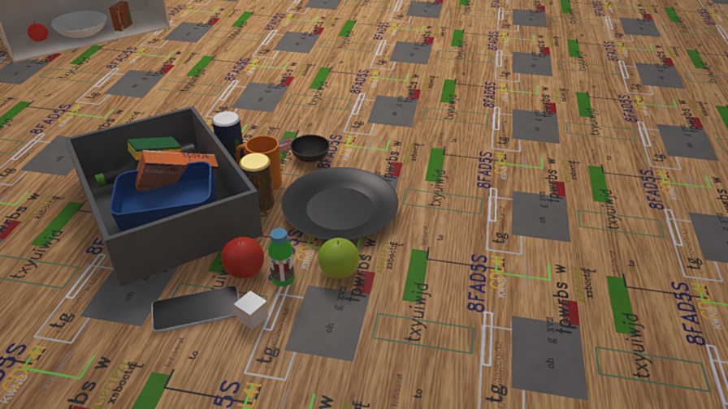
Estimate how far from the lens the plate at [340, 203] is. Give it in m.

The depth is 1.39 meters.

Relative to the bottle at [281, 258], how far back does the sponge at [152, 145] sit in m?

Depth difference is 0.23 meters.

I want to know how far the bowl at [309, 148] is from pixel [703, 291]. Give it in m.

0.94 meters or so.

If you measured from the camera, would pixel [145, 215] or pixel [87, 166] be closer?

Pixel [145, 215] is nearer.

depth of the bowl at [309, 148]
Give it in m.

Depth: 1.56 meters.

In this picture, how far from the camera is pixel [277, 308] in m?

Close to 1.15 meters.

depth of pixel [167, 215]
Give it in m.

The camera is 1.24 meters from pixel [167, 215].

